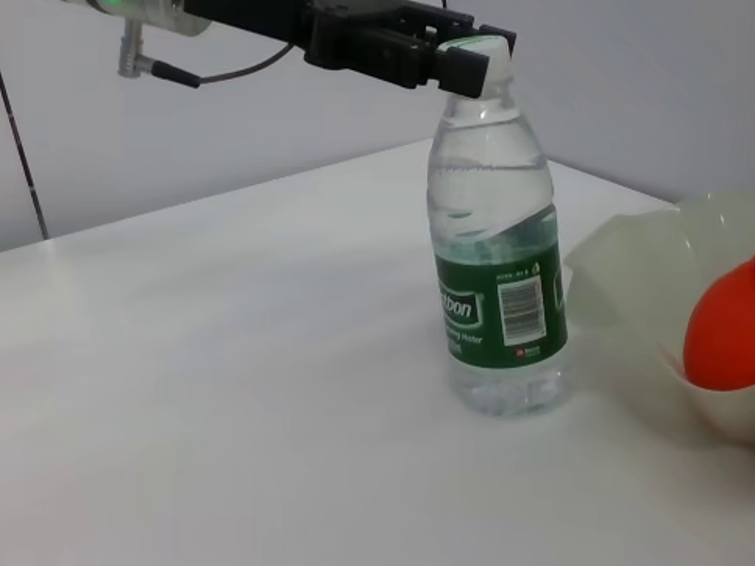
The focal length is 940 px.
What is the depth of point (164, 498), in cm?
43.7
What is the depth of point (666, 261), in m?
0.520
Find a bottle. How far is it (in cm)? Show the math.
Pixel: (493, 219)
Edges: (473, 38), (515, 415)
Apparent size = √((515 - 473)² + (415 - 38)²) = 379 px
Actual size ≈ 18.0 cm
Depth = focal length × actual size / apparent size = 940 × 18.0 / 379 = 44.6 cm
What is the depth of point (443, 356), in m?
0.527
